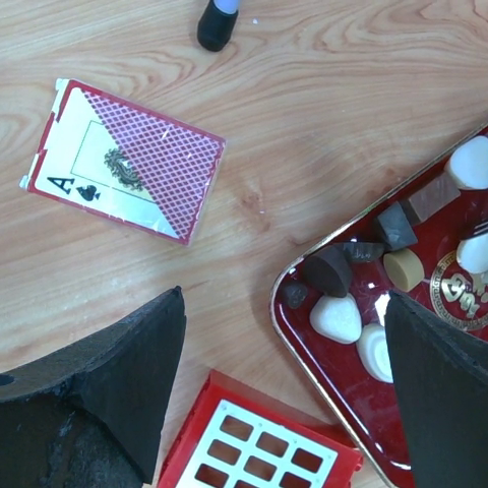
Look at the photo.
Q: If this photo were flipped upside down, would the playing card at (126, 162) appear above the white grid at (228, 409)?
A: no
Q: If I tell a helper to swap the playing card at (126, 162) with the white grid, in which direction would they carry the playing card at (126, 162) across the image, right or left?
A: right
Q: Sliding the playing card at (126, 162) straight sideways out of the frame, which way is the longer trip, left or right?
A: right
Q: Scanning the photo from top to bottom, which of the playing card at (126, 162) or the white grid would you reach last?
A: the white grid
